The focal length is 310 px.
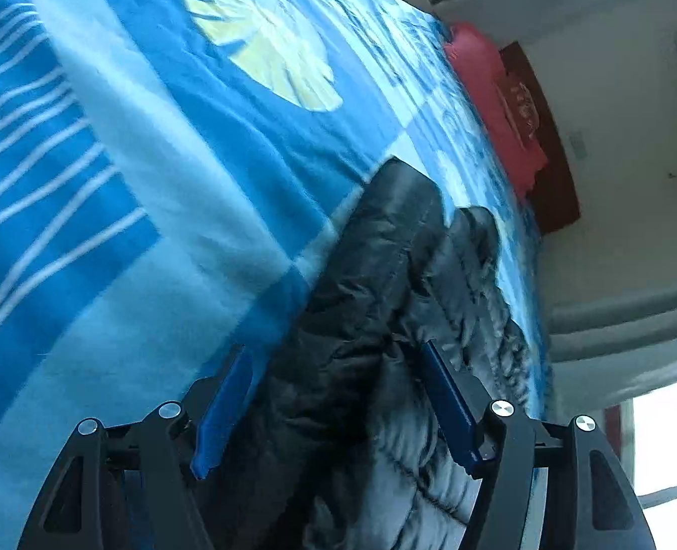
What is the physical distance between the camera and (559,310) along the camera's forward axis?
3.348ft

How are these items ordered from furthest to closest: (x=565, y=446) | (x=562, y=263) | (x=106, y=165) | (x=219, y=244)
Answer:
(x=562, y=263) > (x=219, y=244) > (x=106, y=165) > (x=565, y=446)

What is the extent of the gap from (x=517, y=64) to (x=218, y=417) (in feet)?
5.686

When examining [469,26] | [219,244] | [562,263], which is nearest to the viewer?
[219,244]

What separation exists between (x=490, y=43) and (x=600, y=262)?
1162 millimetres

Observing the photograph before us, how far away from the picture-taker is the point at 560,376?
797 millimetres

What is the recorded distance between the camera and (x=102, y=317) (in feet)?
0.266

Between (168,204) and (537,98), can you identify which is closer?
(168,204)

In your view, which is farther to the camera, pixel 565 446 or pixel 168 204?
pixel 168 204

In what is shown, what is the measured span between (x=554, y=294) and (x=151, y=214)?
60.03 inches

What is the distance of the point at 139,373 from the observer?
0.088 meters

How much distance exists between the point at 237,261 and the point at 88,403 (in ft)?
0.271

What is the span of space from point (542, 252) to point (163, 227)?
1800 mm

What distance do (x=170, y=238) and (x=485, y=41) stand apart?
1535mm

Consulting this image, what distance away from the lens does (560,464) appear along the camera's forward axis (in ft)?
0.191

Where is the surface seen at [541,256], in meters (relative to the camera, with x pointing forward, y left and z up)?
(1.436, -1.111, 0.096)

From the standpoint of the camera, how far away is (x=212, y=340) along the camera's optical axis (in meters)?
0.112

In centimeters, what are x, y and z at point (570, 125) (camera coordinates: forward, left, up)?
(116.1, -124.0, 79.4)

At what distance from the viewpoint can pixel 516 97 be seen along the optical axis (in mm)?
1000

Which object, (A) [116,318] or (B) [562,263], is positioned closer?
(A) [116,318]

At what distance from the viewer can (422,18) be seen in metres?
0.798

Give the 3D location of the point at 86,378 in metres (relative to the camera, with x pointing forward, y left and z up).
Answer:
(0.072, 0.082, -0.034)

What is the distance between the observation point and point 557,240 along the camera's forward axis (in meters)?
1.435
